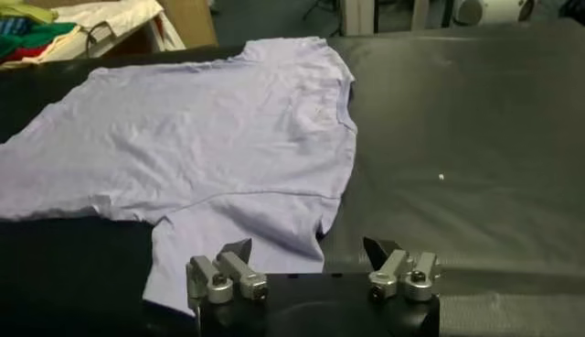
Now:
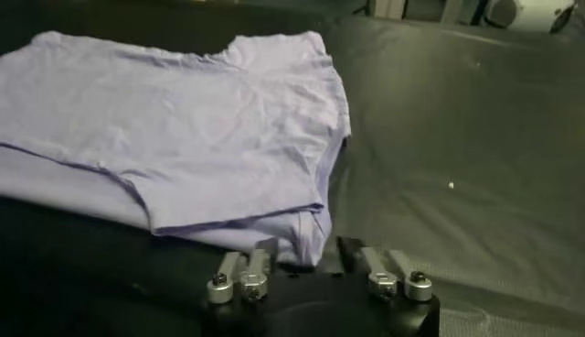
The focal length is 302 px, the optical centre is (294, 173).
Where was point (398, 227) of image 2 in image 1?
[397, 224]
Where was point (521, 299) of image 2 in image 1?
[528, 275]
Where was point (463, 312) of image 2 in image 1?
[473, 297]
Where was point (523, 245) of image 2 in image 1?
[521, 223]
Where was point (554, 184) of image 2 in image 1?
[541, 160]
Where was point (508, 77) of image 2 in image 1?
[481, 69]
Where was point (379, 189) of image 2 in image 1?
[373, 191]
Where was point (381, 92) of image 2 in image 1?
[362, 102]
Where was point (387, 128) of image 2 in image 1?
[372, 134]
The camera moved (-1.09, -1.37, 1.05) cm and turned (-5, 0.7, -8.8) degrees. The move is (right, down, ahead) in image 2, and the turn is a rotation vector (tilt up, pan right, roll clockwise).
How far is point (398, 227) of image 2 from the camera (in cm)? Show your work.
In image 1: (397, 224)
Lens distortion: small
Corrected for the turn = (397, 224) rotated by (5, -0.7, 8.8) degrees = (385, 212)
Shift in y = 212 - 227 = -15 px
Pixels from centre = 212 - 173 = 39 px
Depth = (focal length * move down - pixels from centre * move ahead) / shift = (302 * (-1.37) - 39 * 1.05) / (-15) = (-413.74 - 40.95) / (-15) = -454.69 / (-15) = 30.3 cm
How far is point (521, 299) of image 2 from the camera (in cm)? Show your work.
In image 1: (528, 275)
Lens distortion: small
Corrected for the turn = (528, 275) rotated by (5, -0.7, 8.8) degrees = (500, 278)
Shift in x = 500 - 521 = -21 px
Pixels from centre = 500 - 294 = 206 px
Depth = (focal length * move right - pixels from centre * move ahead) / shift = (302 * (-1.09) - 206 * 1.05) / (-21) = (-329.18 - 216.3) / (-21) = -545.48 / (-21) = 26.0 cm
